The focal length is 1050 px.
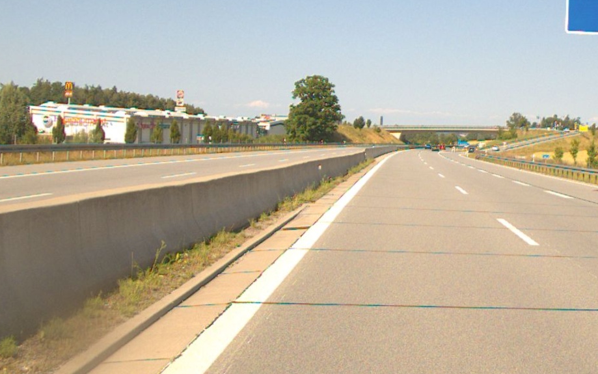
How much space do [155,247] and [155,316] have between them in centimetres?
314

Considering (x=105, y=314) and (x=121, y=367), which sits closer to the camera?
(x=121, y=367)

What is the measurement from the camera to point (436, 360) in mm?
7549

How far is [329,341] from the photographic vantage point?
828 cm

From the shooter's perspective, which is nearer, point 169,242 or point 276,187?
point 169,242

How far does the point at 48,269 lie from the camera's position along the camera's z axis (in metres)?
9.17

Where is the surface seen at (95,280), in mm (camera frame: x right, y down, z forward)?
(-1836, 813, 10001)

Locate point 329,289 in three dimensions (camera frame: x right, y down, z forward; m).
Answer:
(0.32, 1.02, 11.04)

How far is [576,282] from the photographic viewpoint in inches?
465

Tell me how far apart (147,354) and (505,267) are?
6.34 m

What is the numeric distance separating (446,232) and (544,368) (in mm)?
11281

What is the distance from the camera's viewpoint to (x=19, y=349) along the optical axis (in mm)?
7542

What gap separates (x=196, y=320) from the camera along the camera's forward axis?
9384 millimetres

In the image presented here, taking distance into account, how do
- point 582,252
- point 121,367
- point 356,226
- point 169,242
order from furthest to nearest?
point 356,226
point 582,252
point 169,242
point 121,367

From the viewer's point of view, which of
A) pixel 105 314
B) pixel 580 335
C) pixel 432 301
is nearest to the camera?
pixel 580 335

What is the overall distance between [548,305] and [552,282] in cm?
186

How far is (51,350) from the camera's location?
25.6 feet

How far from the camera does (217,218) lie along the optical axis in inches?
645

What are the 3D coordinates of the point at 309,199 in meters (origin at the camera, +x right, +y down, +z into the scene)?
(0.26, 0.29, 26.37)

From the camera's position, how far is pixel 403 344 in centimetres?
819

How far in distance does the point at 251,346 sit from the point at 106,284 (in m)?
2.65

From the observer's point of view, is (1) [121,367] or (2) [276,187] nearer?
(1) [121,367]

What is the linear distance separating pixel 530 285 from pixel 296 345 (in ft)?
14.2
